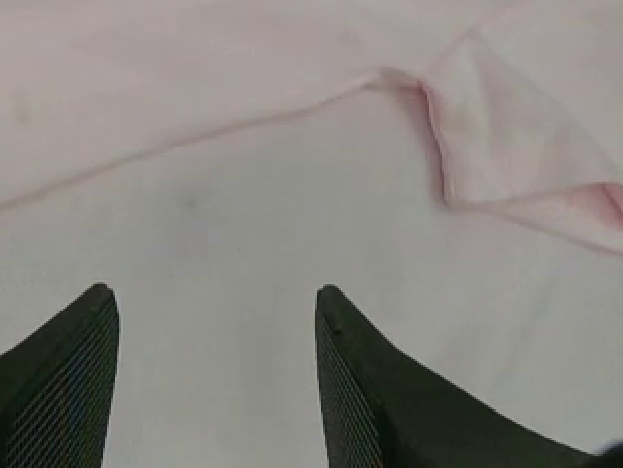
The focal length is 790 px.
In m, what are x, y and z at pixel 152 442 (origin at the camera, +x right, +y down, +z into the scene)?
(-0.054, 0.071, 0.266)

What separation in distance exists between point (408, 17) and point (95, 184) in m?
0.127

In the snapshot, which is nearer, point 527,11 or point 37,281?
point 37,281

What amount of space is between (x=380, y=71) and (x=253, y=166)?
0.192 feet

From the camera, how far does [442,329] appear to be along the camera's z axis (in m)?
0.299

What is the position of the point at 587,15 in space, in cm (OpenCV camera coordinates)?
(10.6, -8.5, 31.2)

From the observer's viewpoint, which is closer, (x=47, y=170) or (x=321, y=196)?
(x=47, y=170)

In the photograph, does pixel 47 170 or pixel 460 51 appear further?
pixel 460 51

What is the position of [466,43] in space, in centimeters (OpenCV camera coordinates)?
(5.7, -7.1, 29.5)

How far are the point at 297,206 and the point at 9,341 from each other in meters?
0.107

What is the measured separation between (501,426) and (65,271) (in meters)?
0.196

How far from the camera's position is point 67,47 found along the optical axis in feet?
0.819

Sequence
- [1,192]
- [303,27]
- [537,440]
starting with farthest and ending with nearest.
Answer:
[303,27] > [1,192] > [537,440]

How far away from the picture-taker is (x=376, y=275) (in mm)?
289

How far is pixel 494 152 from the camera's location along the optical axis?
30.2 cm

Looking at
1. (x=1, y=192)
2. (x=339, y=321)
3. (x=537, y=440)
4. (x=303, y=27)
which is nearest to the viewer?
(x=537, y=440)

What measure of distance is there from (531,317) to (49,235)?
182mm

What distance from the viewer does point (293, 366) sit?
281 millimetres

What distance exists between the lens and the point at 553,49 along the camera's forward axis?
1.009 ft

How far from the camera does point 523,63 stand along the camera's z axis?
0.303m

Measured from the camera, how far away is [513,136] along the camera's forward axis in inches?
11.96

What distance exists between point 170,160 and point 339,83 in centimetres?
6.7

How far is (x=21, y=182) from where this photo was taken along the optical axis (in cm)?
24.6
